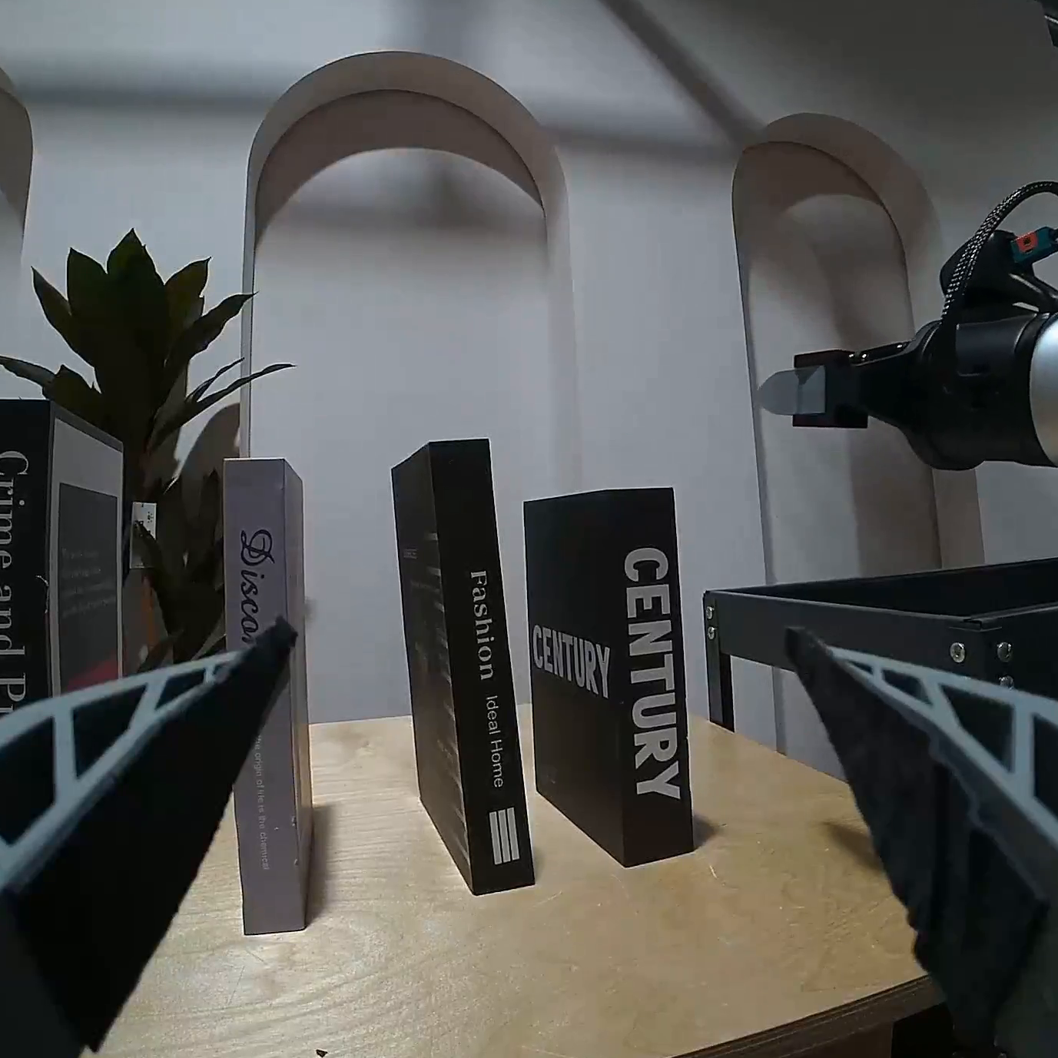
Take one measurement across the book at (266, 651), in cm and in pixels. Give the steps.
Actual span ~ 23.8 cm
Endpoints: (260, 459), (275, 932)
Apparent span = sqrt((275 - 260)**2 + (932 - 459)**2) = 473 px
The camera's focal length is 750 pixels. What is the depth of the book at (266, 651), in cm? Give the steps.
Depth = focal length * actual span / apparent span = 750 * 23.8 / 473 = 37.7 cm
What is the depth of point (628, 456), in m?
1.876
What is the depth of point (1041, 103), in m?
2.581
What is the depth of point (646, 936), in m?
0.338
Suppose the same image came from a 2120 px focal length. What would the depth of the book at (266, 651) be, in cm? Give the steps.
Depth = focal length * actual span / apparent span = 2120 * 23.8 / 473 = 106.7 cm
